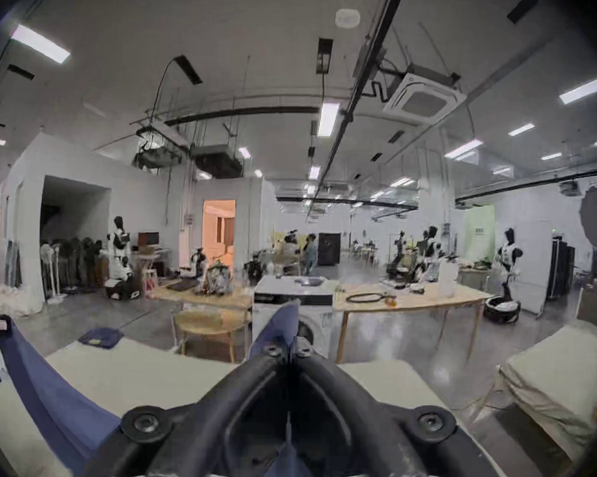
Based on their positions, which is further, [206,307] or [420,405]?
[206,307]

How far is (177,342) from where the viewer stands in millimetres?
1681

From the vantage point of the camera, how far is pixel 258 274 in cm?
282.0

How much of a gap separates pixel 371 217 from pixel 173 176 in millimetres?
7424

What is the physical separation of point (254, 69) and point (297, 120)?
2.727 meters

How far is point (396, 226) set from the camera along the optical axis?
25.625 ft

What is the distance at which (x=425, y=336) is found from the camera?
2217 mm

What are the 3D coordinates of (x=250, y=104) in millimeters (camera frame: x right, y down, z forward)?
(-1316, -3869, 5002)

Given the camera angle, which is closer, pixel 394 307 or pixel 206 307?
pixel 394 307

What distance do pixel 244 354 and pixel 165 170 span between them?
6.191 meters

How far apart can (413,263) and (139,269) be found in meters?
7.775

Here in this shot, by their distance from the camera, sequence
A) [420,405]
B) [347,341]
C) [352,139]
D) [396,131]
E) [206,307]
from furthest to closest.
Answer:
[352,139] → [396,131] → [347,341] → [206,307] → [420,405]

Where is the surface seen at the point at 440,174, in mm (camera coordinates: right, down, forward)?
(4602, -2104, 5472)

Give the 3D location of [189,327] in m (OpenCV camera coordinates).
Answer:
(-0.955, 0.774, 1.524)

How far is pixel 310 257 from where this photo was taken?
6588 mm

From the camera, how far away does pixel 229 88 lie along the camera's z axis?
4434 millimetres

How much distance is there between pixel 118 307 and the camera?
2.390m

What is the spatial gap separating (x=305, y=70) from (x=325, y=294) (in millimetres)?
5141

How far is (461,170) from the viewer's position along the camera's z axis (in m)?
7.323

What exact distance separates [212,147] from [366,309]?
5235 millimetres

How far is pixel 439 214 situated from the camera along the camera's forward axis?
5491 mm

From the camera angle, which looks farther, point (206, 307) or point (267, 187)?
point (267, 187)

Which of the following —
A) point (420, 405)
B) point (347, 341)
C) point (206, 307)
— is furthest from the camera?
point (347, 341)
